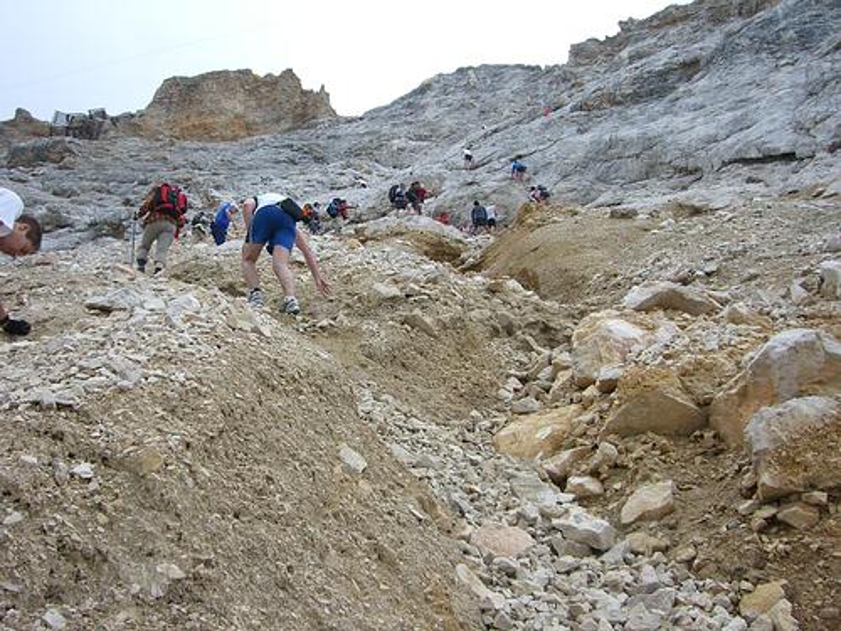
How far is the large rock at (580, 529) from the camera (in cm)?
472.3
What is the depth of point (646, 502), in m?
4.85
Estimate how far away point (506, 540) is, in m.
4.65
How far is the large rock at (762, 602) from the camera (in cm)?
402.0
